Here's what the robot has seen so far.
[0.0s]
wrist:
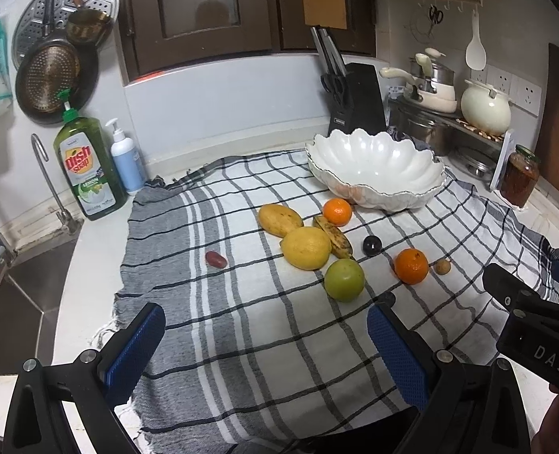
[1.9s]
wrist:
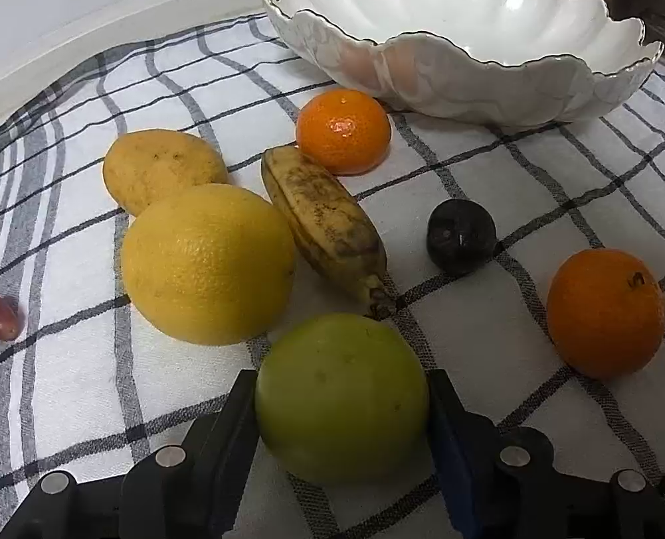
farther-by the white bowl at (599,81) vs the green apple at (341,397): 6.7 cm
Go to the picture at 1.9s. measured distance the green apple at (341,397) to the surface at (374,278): 5.6 cm
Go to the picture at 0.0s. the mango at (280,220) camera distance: 35.4 cm
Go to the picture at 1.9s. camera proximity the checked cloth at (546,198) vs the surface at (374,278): the surface at (374,278)
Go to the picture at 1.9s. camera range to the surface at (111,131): 25.9 cm
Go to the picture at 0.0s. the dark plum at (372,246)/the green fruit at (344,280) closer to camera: the green fruit
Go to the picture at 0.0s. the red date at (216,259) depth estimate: 32.4 cm
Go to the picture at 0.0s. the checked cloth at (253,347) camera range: 24.0 cm
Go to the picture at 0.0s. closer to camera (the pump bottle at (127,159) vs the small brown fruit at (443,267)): the small brown fruit
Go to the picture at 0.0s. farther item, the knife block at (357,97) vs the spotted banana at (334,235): the knife block
